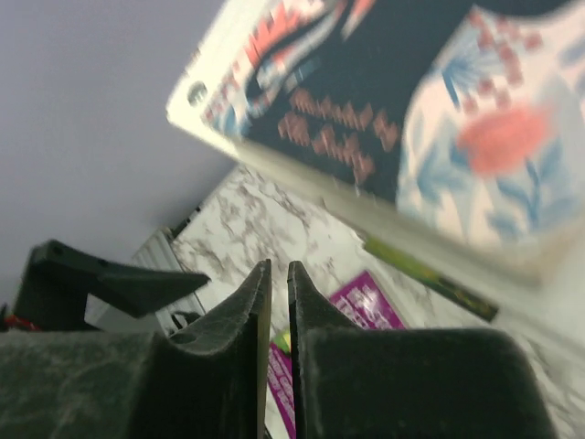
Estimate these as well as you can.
(1) Which half of the frame is the worse place to drop a tool that must not touch the part of the cover at pixel (440, 109), right or left? Return JSON.
Solution: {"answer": "right"}
(2) With the camera held level facing north, which way from centre lies the cover at pixel (440, 109), east or west? Return JSON.
Solution: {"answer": "east"}
